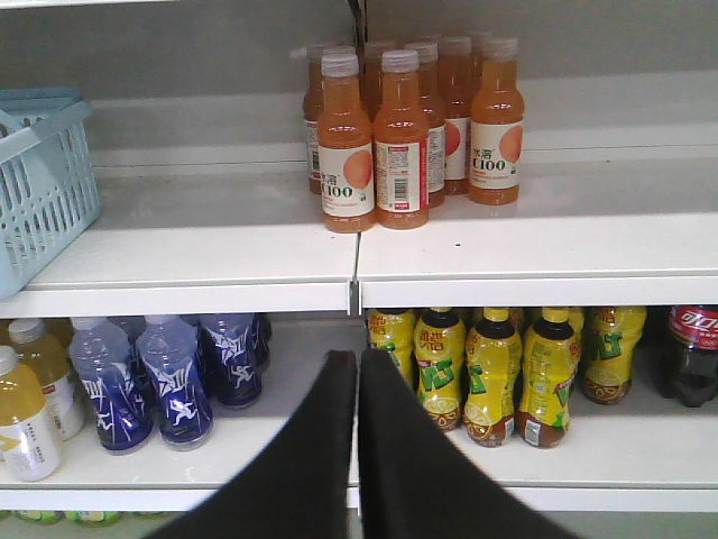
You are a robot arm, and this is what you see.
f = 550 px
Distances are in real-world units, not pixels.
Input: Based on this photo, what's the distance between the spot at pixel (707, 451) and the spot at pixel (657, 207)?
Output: ~32.6 centimetres
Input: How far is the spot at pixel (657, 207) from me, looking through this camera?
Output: ~68.4 centimetres
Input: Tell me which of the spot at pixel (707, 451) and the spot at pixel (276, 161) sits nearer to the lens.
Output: the spot at pixel (707, 451)
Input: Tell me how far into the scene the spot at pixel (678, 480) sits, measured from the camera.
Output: ~68.2 centimetres
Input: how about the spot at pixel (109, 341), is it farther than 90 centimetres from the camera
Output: no
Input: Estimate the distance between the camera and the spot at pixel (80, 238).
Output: ~68.7 centimetres
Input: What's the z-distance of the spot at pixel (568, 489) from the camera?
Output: ~68.2 centimetres
